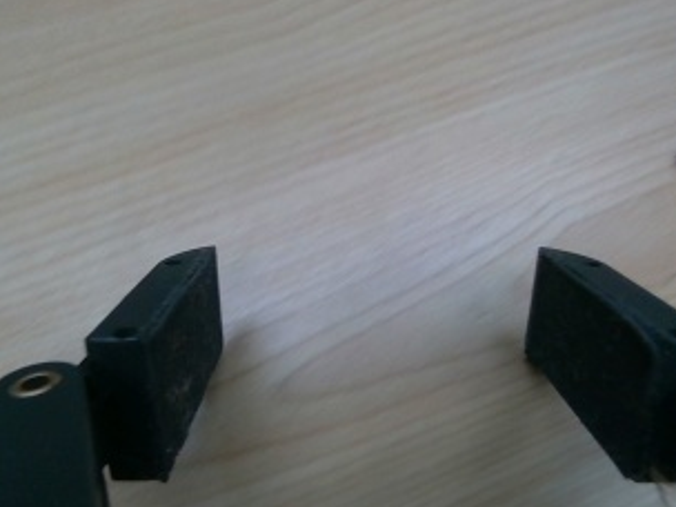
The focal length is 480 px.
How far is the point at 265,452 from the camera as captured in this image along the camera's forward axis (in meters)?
0.14

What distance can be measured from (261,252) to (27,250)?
8.5cm

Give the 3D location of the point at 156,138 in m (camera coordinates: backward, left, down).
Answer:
(-0.182, 0.069, -0.044)

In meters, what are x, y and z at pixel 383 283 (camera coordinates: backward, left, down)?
(-0.165, -0.015, 0.010)

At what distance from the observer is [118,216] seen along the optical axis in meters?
0.17

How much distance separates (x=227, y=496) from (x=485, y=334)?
9.5cm

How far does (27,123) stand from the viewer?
0.19 meters

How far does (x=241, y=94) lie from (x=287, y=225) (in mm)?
63

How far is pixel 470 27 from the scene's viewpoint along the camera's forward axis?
216mm

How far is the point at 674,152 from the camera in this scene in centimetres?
19.5

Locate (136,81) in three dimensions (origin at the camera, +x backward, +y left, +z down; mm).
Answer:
(-194, 82, -70)

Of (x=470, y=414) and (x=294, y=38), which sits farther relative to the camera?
(x=294, y=38)

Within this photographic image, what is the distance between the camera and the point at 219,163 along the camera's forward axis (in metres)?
0.18

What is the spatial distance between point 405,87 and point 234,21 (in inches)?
3.32

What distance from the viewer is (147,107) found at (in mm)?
187

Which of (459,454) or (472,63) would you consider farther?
(472,63)

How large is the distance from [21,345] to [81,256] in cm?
3.5

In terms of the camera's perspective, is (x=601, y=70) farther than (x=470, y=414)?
Yes

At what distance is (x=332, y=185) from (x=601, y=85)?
124mm

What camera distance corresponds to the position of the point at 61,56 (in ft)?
0.66

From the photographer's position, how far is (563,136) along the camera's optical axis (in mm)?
192
